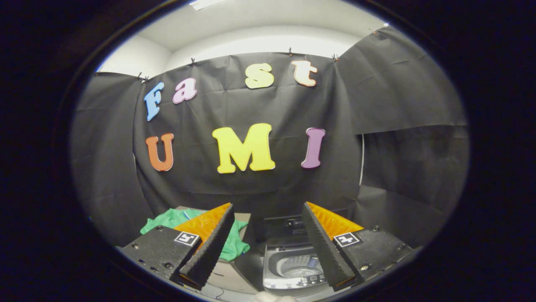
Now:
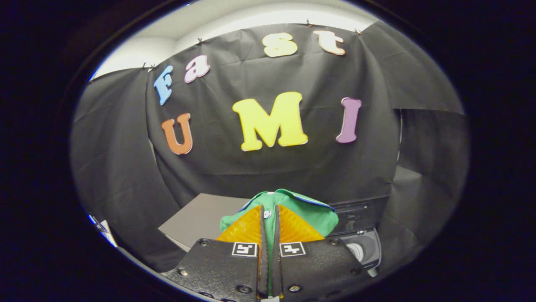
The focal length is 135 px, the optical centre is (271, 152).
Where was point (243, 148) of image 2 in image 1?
[218, 171]
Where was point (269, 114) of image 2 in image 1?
[242, 142]
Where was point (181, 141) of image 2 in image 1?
[163, 159]
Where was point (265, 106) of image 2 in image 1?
[240, 135]
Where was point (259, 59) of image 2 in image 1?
[240, 89]
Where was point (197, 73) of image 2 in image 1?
[185, 96]
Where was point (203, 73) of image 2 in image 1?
[190, 97]
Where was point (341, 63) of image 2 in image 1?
[311, 94]
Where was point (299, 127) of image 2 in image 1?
[267, 154]
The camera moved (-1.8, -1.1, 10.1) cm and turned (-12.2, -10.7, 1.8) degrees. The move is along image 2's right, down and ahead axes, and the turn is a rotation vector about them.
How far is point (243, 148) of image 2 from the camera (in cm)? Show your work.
Same point in image 1: (218, 171)
Lens distortion: small
Corrected for the turn = (218, 171) rotated by (12.2, 10.7, -1.8) degrees = (246, 143)
Disparity in y = 143 − 148 = -5 px, too small to triangulate
Depth by eye ≈ 73.4 cm
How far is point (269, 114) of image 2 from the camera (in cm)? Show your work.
Same point in image 1: (242, 142)
Lens distortion: too large to triangulate
Depth by eye ≈ 65.1 cm
